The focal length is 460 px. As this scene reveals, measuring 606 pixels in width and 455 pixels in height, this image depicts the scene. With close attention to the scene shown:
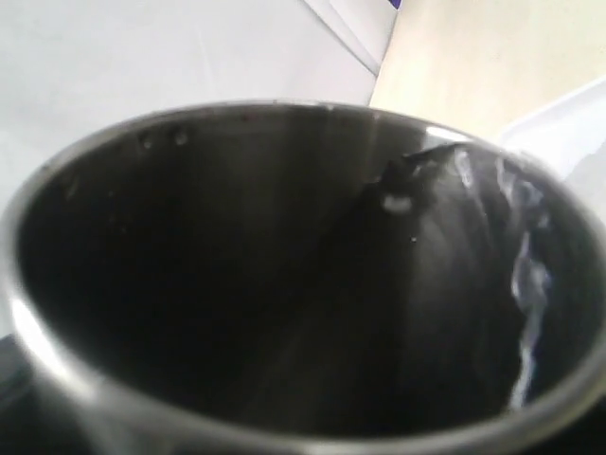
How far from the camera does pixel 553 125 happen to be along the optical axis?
1.279 ft

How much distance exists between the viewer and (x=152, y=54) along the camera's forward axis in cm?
55.3

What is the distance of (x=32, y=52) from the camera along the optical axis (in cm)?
46.6

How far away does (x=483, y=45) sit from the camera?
0.561 metres

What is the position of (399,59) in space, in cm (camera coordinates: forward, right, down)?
(75.7, 15.9, -23.7)

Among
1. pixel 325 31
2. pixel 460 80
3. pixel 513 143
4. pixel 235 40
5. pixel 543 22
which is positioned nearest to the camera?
pixel 513 143

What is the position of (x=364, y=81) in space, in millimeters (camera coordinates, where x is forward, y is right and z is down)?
(781, 105, -207)

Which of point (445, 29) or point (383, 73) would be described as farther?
point (383, 73)

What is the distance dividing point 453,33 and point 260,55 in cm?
26.7

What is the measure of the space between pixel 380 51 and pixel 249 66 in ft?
0.940

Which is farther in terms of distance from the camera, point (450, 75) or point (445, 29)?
point (445, 29)

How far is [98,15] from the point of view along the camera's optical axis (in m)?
0.523

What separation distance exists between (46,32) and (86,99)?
0.248 ft

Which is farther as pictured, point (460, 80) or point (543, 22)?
point (460, 80)

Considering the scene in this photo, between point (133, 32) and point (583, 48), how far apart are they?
0.467m

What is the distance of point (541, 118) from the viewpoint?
1.315 ft

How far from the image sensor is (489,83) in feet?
1.657

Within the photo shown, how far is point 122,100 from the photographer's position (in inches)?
20.14

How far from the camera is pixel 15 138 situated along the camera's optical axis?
43.5 centimetres

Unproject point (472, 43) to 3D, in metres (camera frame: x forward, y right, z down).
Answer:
(0.589, 0.214, -0.204)

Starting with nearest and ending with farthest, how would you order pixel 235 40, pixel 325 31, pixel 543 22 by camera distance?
pixel 543 22 < pixel 235 40 < pixel 325 31

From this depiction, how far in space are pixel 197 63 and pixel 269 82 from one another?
0.108 meters

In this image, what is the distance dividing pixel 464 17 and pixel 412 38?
12.3cm
